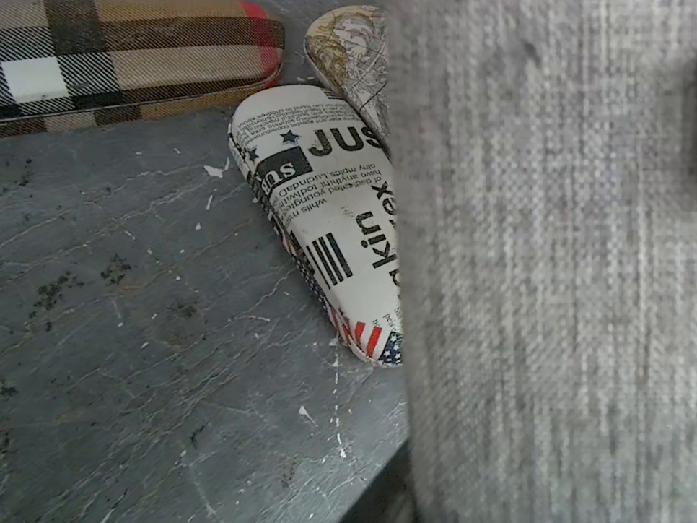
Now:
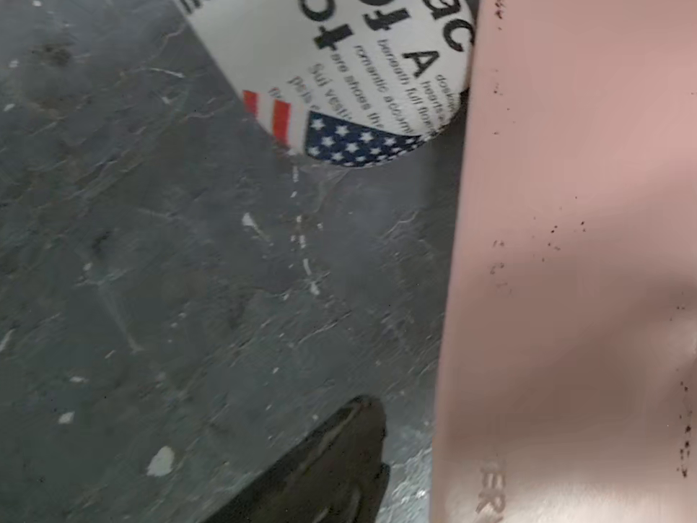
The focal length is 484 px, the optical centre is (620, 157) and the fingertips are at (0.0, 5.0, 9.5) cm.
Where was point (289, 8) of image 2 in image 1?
[387, 280]
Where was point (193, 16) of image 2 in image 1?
[336, 286]
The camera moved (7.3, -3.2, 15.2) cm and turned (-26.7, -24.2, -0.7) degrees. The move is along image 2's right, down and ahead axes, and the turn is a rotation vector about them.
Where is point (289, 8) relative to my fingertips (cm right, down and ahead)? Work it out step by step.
In image 1: (387, 280)
Lens distortion: small
Corrected for the turn = (387, 280) rotated by (26.7, 24.2, 0.7) degrees = (611, 45)
Disparity in x = 611 - 289 = 322 px
Pixels from centre = 611 - 620 = -9 px
Depth = (focal length * move right - pixels from centre * move ahead) / disparity = (484 * 7.3 - (-9) * 15.2) / 322 = (3533.2 - (-136.8)) / 322 = 3670 / 322 = 11.4 cm
Right of the camera ≈ -7.8 cm
Down from the camera ≈ -3.3 cm
Offset = (right, down, depth) - fingertips = (-7.8, -3.3, 11.4) - (0.0, 5.0, 9.5) = (-7.8, -8.3, 1.9) cm
Would the fingertips close on that exact spot? no
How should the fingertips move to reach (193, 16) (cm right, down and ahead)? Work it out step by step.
In image 1: (336, 286)
Lens distortion: small
Corrected for the turn = (336, 286) rotated by (26.7, 24.2, 0.7) degrees = (571, 49)
Disparity in x = 571 - 193 = 378 px
Pixels from centre = 571 - 620 = -49 px
Depth = (focal length * move right - pixels from centre * move ahead) / disparity = (484 * 7.3 - (-49) * 15.2) / 378 = (3533.2 - (-744.8)) / 378 = 4278 / 378 = 11.3 cm
Right of the camera ≈ -10.0 cm
Down from the camera ≈ -3.1 cm
Offset = (right, down, depth) - fingertips = (-10.0, -3.1, 11.3) - (0.0, 5.0, 9.5) = (-10.0, -8.1, 1.8) cm
Would the fingertips close on that exact spot? no
